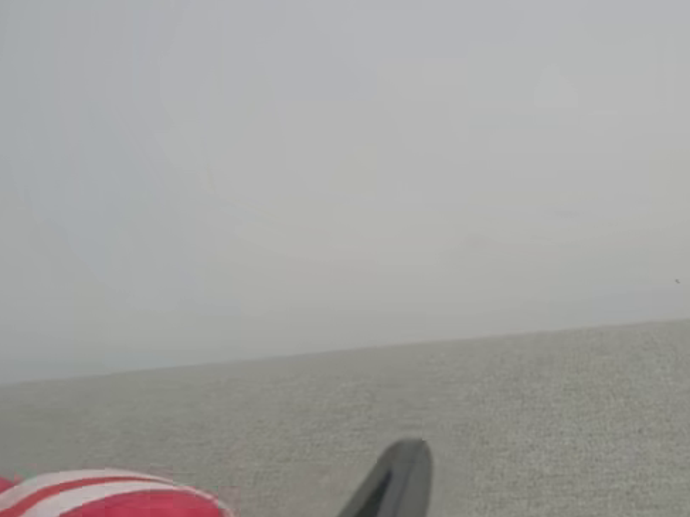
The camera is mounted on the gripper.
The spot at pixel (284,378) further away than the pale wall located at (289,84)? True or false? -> False.
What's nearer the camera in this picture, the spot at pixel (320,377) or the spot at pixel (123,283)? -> Going with the spot at pixel (320,377).
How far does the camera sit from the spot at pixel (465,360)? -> Estimated at 15.1 in.
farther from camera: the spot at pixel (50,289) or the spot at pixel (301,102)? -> It's the spot at pixel (50,289).
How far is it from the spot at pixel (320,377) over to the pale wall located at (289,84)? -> About 9.1 in.
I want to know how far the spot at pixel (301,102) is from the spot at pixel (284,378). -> The distance is about 8.6 in.
